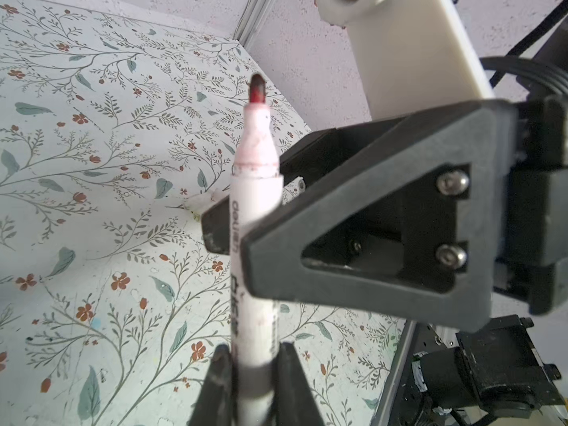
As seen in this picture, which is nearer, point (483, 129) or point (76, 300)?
point (483, 129)

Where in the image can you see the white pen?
[254,217]

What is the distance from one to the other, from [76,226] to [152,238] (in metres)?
0.070

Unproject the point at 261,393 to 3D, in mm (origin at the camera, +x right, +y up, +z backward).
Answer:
(-7, -52, -84)

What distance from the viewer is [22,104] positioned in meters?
0.266

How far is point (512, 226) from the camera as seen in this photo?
95mm

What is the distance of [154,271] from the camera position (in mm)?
265

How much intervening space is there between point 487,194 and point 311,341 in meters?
0.299

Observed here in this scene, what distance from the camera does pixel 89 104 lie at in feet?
1.047

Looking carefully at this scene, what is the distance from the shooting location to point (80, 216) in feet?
0.809

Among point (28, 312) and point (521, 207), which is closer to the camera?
point (521, 207)

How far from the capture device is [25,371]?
0.174 meters

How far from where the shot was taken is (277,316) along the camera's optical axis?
0.086 metres

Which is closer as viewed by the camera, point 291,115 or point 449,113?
point 449,113

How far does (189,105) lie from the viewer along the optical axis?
438 mm

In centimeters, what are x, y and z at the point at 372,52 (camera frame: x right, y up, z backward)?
(3.8, 6.7, -12.1)

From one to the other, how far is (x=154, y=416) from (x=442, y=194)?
0.095m
